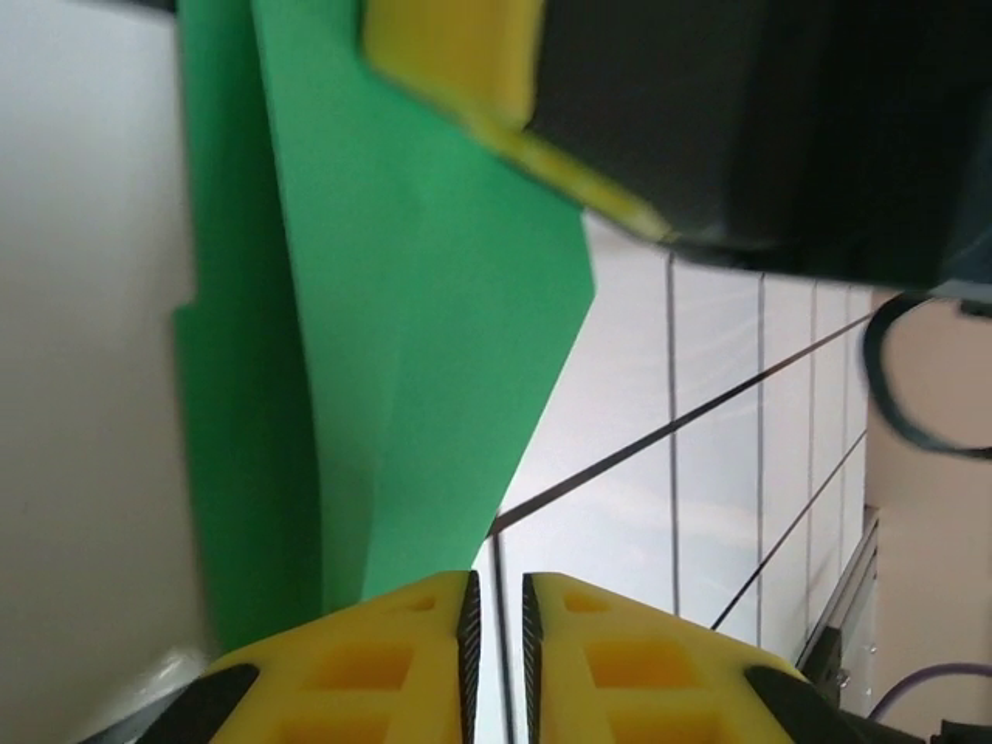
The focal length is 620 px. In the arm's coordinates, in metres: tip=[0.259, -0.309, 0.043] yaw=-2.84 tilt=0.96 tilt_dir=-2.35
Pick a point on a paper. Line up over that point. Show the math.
Paper: pixel (420, 343)
Spot straight below the gripper: (358, 549)
Offset right in the image: about 0.015 m
Offset up in the image: about 0.038 m
Image right, in the arm's axes = (cos(yaw), sin(yaw)) = (cos(-2.84), sin(-2.84)) = (-0.955, -0.297)
Image up, in the arm's axes = (-sin(yaw), cos(yaw)) = (0.297, -0.955)
Move = offset right * image right + offset up * image up = 0.015 * (-0.955, -0.297) + 0.038 * (0.297, -0.955) = (-0.003, -0.041) m
Target = tip + move = (0.259, -0.309) + (-0.003, -0.041) = (0.256, -0.350) m
Distance to move = sqrt((-0.003)^2 + (-0.041)^2) = 0.041 m
Lined up before moving (within 0.02 m)? 0.041 >= 0.02, so no
